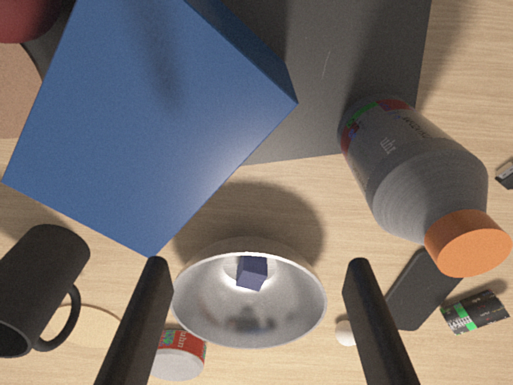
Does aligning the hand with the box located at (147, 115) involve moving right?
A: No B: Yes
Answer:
A
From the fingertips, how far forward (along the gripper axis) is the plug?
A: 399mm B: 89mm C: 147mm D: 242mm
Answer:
C
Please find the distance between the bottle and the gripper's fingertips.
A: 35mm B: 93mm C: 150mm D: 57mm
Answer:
B
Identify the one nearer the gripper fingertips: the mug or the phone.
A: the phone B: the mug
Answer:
B
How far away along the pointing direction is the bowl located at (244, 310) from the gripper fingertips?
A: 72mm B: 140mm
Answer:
B
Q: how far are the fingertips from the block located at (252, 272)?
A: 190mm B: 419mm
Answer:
A
